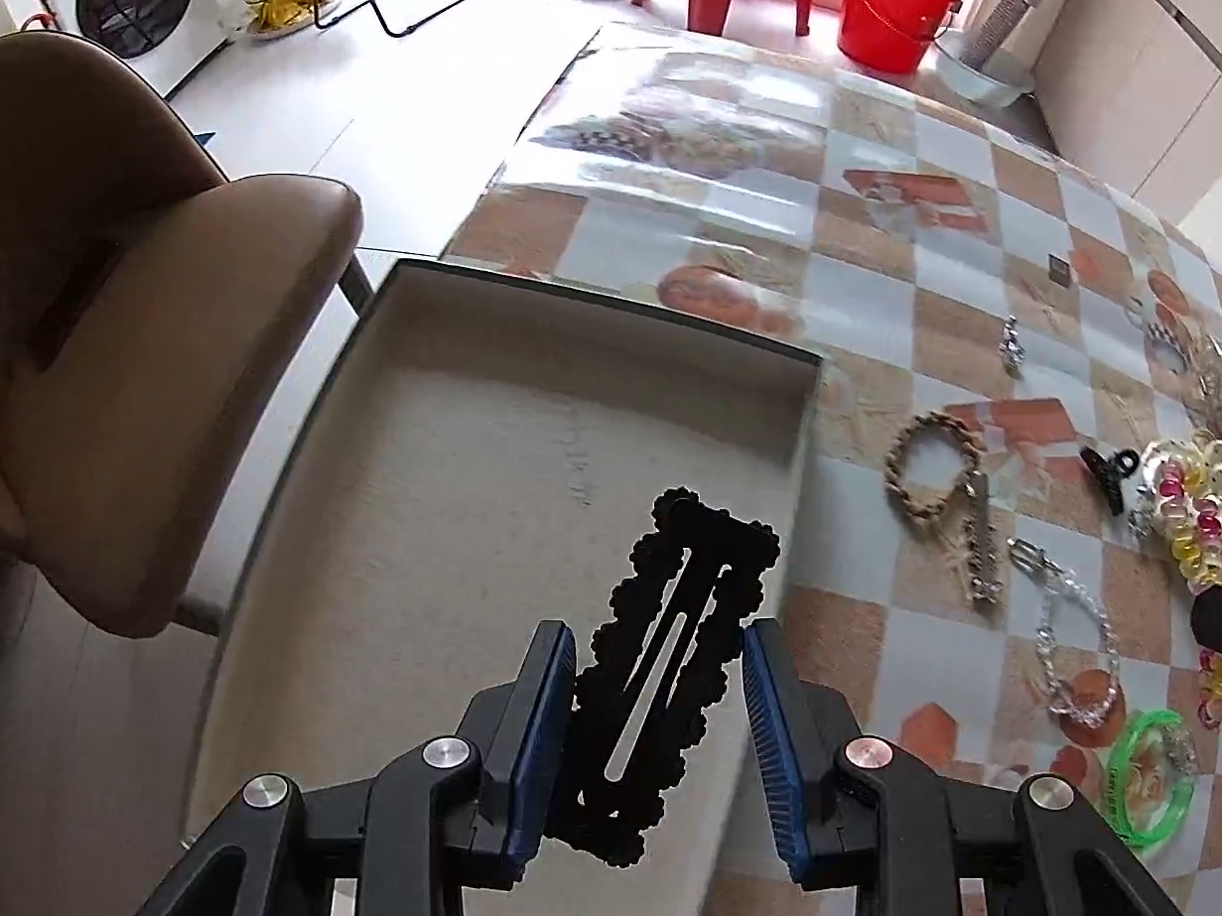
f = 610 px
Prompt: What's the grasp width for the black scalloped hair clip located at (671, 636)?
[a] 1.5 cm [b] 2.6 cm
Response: b

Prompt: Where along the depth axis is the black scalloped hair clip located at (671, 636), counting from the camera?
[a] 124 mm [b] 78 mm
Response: a

